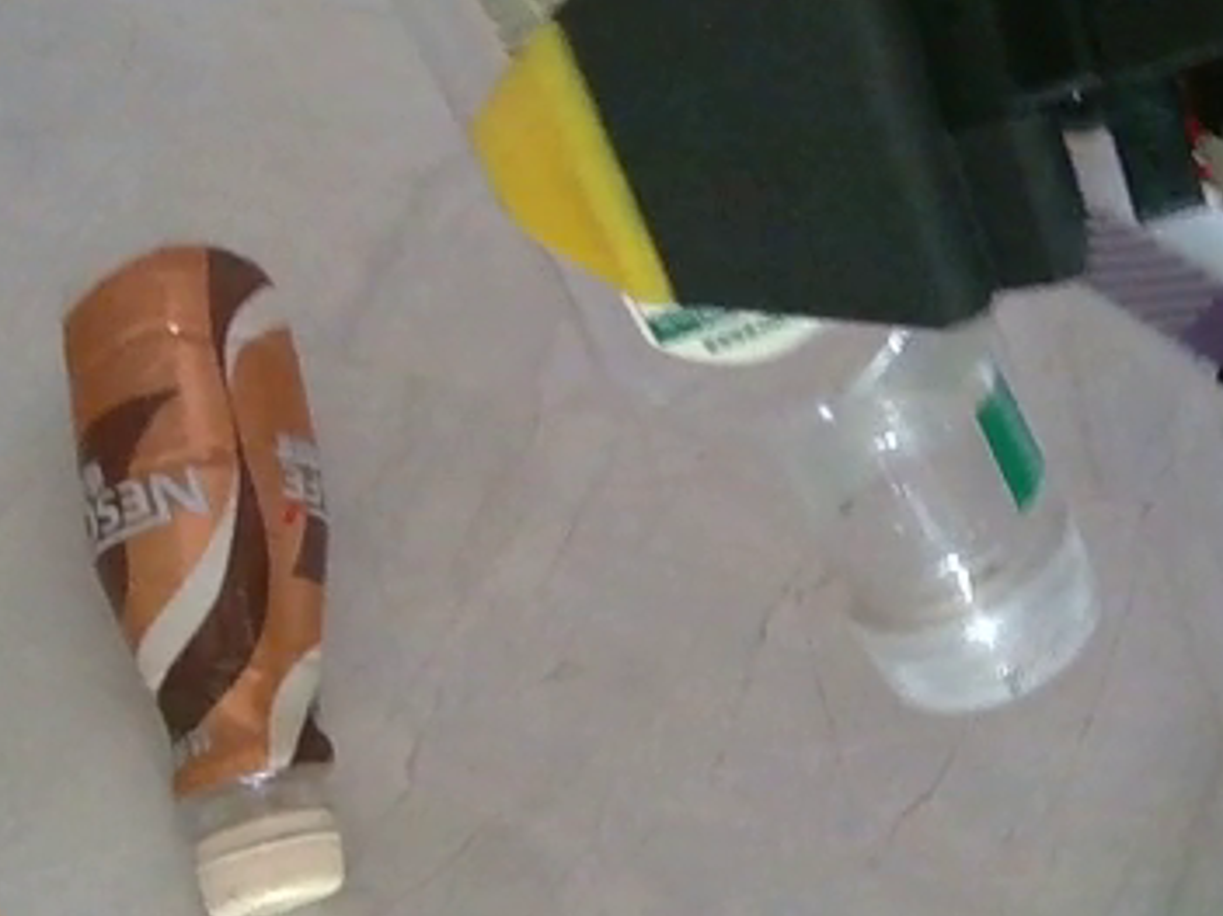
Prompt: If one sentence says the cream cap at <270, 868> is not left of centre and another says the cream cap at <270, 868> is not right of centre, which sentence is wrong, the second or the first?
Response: The first

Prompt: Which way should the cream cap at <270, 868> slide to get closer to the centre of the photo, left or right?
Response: Right

